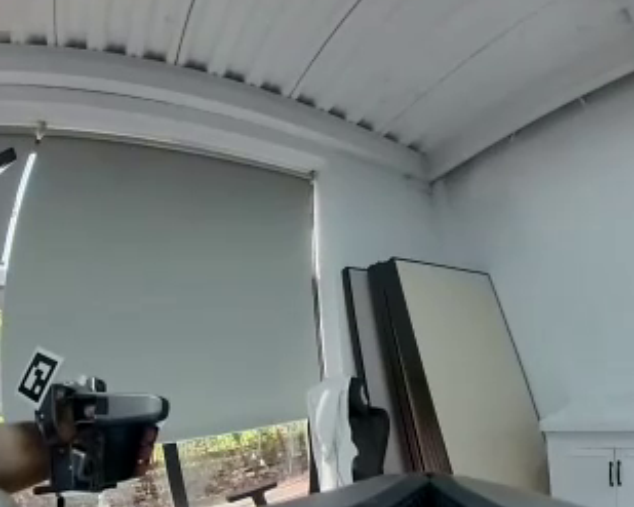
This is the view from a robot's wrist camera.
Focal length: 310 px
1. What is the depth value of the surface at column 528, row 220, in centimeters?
185.2 cm
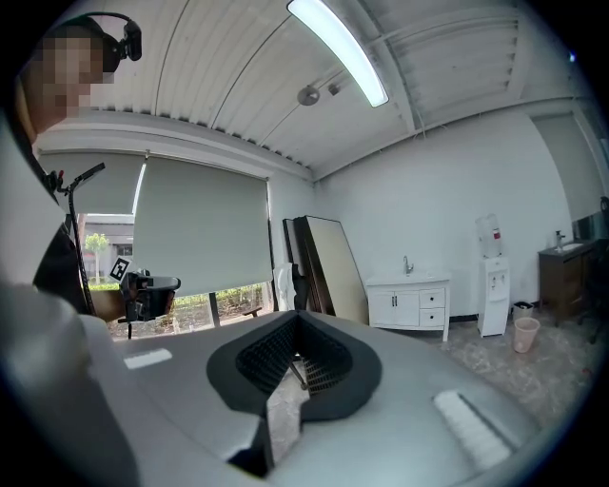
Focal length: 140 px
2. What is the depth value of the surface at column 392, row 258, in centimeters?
197.3 cm
